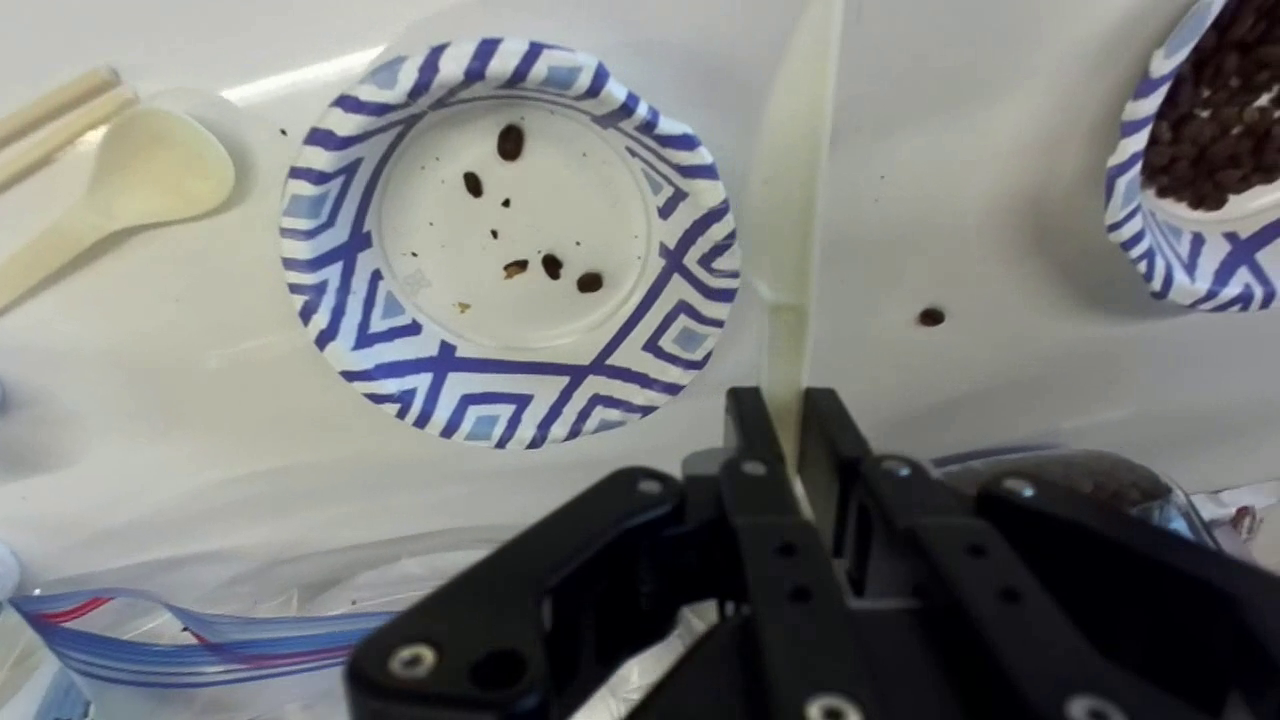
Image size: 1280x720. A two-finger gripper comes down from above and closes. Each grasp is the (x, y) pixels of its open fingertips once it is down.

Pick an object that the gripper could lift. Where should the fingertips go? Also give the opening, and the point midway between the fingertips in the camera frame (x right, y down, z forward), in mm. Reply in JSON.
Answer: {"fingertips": [[66, 65], [211, 256]], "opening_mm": 70, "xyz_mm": [-169, -66, 248]}

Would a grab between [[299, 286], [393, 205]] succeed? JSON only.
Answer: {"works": false, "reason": "slips"}

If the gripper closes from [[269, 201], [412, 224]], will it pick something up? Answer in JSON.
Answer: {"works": true}

